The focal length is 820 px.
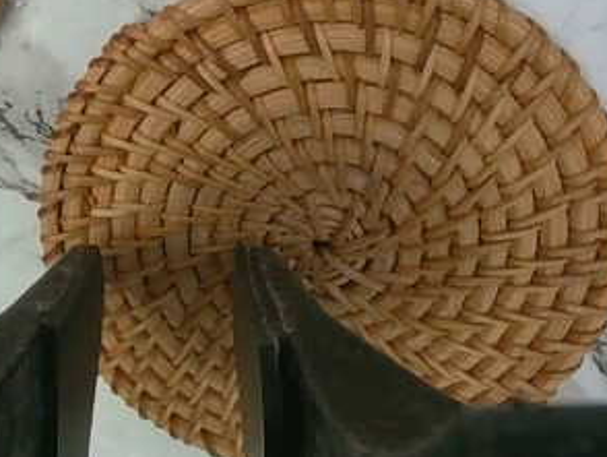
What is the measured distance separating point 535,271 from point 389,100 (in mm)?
43

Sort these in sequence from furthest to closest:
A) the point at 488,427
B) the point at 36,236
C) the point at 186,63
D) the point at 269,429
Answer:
1. the point at 36,236
2. the point at 186,63
3. the point at 269,429
4. the point at 488,427

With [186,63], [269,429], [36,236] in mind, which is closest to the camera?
[269,429]

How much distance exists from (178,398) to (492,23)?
92 mm

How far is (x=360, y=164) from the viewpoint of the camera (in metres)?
0.144

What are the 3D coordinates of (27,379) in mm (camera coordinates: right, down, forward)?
(-30, 16, 86)

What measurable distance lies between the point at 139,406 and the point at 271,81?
0.072m

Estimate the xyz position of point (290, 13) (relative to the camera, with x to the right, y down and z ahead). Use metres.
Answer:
(-0.002, -0.035, 0.131)

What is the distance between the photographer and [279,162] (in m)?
0.143

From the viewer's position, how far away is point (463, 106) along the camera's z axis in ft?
0.455

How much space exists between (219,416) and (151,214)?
4.6 cm

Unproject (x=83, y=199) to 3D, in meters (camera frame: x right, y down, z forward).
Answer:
(-0.040, -0.005, 0.145)

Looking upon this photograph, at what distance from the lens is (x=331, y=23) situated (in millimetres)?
133

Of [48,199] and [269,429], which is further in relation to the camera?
[48,199]

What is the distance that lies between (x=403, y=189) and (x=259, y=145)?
27 millimetres

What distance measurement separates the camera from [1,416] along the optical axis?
74 mm

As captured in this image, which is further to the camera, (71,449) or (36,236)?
(36,236)

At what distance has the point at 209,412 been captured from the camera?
0.165 m

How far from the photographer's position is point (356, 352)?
0.315ft

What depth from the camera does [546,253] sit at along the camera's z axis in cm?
15.2

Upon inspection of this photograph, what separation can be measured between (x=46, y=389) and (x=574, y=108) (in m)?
0.097

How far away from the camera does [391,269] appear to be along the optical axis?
15.4cm
